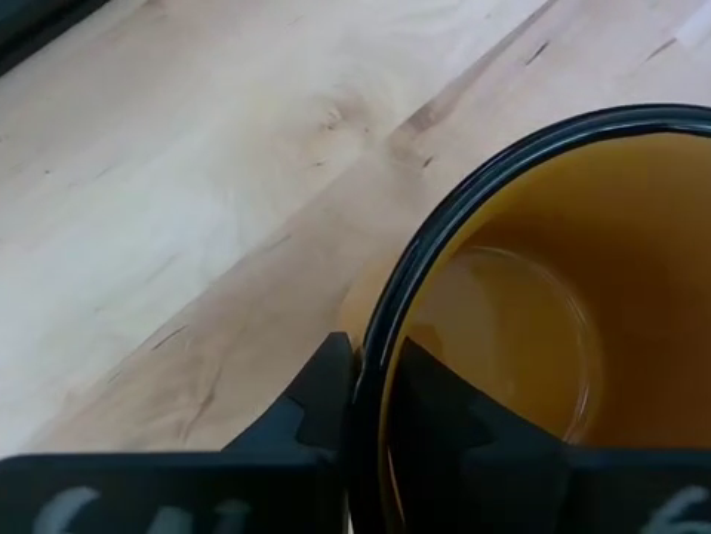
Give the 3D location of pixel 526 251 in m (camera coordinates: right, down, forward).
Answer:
(0.049, -0.004, 0.142)

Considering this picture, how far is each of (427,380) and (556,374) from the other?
8.1cm

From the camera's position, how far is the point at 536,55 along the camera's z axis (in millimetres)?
201

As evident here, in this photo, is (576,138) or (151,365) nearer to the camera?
(576,138)

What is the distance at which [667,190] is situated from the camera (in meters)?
0.109

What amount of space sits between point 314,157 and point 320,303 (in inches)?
2.08

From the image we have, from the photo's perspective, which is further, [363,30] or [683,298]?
[363,30]

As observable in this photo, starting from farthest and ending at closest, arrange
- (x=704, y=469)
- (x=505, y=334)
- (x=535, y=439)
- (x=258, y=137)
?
(x=258, y=137), (x=505, y=334), (x=535, y=439), (x=704, y=469)

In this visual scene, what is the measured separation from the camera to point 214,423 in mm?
160

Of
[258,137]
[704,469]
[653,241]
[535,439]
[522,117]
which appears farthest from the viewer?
[522,117]

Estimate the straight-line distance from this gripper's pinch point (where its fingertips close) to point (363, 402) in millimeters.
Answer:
30

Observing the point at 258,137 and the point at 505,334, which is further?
the point at 258,137

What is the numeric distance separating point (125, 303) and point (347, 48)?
12.3cm

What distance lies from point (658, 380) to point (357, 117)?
12.7cm

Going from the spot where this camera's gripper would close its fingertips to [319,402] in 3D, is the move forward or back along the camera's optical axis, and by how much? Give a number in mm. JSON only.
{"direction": "back", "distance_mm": 38}

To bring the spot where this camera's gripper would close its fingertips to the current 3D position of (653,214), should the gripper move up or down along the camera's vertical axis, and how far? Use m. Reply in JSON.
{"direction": "up", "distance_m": 0.032}

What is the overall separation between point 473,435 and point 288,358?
0.112 meters

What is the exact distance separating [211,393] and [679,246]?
0.465 feet

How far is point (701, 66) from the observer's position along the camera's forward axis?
0.720ft

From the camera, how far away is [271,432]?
6.2cm

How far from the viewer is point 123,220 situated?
158 mm

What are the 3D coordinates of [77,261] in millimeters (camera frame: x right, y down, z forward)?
(-93, -2, 153)

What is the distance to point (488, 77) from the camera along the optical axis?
19.5 cm

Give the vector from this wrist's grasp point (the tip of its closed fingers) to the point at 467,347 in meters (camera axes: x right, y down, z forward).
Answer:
(0.030, 0.003, 0.032)

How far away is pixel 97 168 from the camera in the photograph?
0.157 meters

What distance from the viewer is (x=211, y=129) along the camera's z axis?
16.7cm

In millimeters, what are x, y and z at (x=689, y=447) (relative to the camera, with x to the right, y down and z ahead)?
(84, 46, 126)
